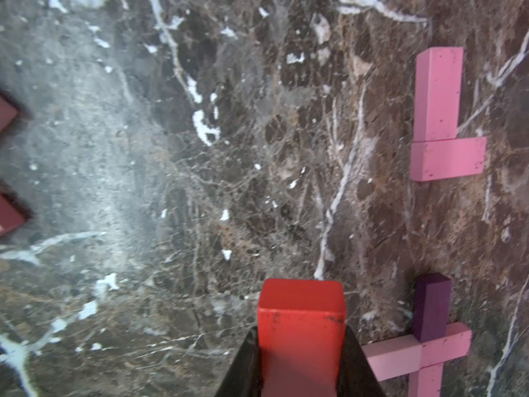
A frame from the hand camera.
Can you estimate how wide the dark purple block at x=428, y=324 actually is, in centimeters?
Approx. 3 centimeters
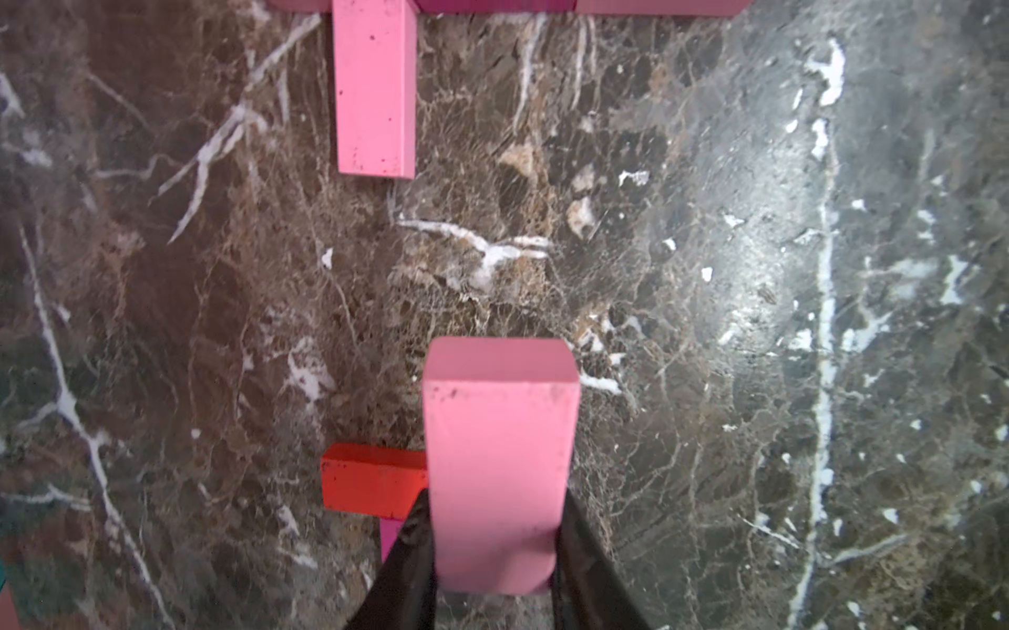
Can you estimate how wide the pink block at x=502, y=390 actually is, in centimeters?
Approx. 3 centimeters
